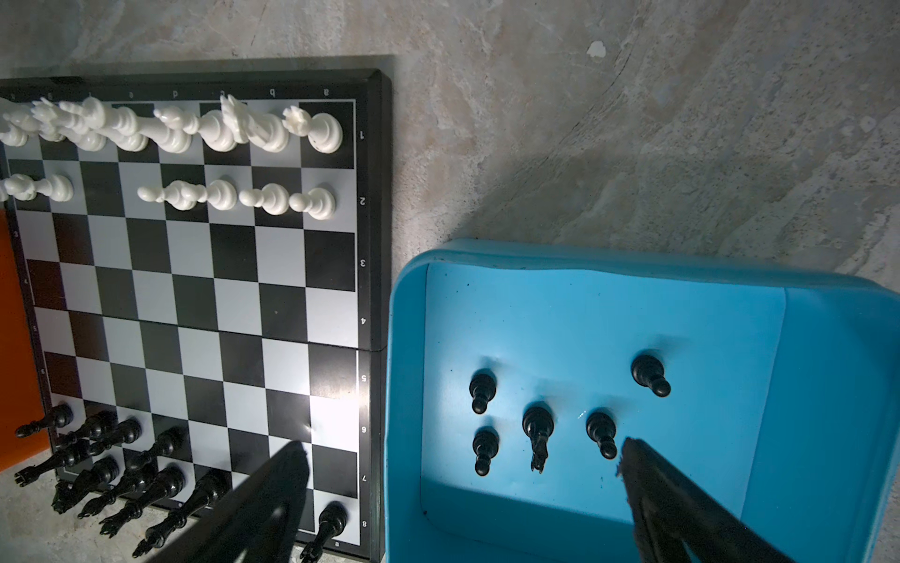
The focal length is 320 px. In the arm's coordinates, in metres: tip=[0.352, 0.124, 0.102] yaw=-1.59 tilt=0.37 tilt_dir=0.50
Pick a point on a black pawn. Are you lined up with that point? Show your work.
Black pawn: pixel (648, 372)
Where the gripper would land: (489, 345)
Gap right in the image ≈ 0.082 m
Gap up in the image ≈ -0.004 m
Image right, in the arm's axes = (cos(yaw), sin(yaw)) = (cos(-1.59), sin(-1.59)) = (-0.019, -1.000)
Image up, in the arm's axes = (-sin(yaw), cos(yaw)) = (1.000, -0.019)
Move = gap right × image right + gap up × image up = 0.082 × (-0.019, -1.000) + (-0.004) × (1.000, -0.019) = (-0.006, -0.082) m
Target = tip + move = (0.352, 0.124) + (-0.006, -0.082) = (0.346, 0.042) m
Length of the move = √((-0.006)² + (-0.082)²) = 0.082 m
Lined up (within 0.02 m)? 0.082 ≥ 0.02, so no
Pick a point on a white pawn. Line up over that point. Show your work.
White pawn: pixel (317, 202)
Where the gripper would land: (489, 345)
Gap right in the image ≈ -0.088 m
Gap up in the image ≈ 0.076 m
Image right, in the arm's axes = (cos(yaw), sin(yaw)) = (cos(-1.59), sin(-1.59)) = (-0.019, -1.000)
Image up, in the arm's axes = (-sin(yaw), cos(yaw)) = (1.000, -0.019)
Move = gap right × image right + gap up × image up = -0.088 × (-0.019, -1.000) + 0.076 × (1.000, -0.019) = (0.078, 0.087) m
Target = tip + move = (0.352, 0.124) + (0.078, 0.087) = (0.430, 0.211) m
Length of the move = √(0.078² + 0.087²) = 0.117 m
Already lined up (within 0.02 m)? 0.117 ≥ 0.02, so no
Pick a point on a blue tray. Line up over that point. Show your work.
Blue tray: pixel (776, 345)
Where the gripper would land: (489, 345)
Gap right in the image ≈ 0.144 m
Gap up in the image ≈ 0.010 m
Image right, in the arm's axes = (cos(yaw), sin(yaw)) = (cos(-1.59), sin(-1.59)) = (-0.019, -1.000)
Image up, in the arm's axes = (-sin(yaw), cos(yaw)) = (1.000, -0.019)
Move = gap right × image right + gap up × image up = 0.144 × (-0.019, -1.000) + 0.010 × (1.000, -0.019) = (0.007, -0.144) m
Target = tip + move = (0.352, 0.124) + (0.007, -0.144) = (0.359, -0.020) m
Length of the move = √(0.007² + (-0.144)²) = 0.144 m
Already lined up (within 0.02 m)? 0.144 ≥ 0.02, so no
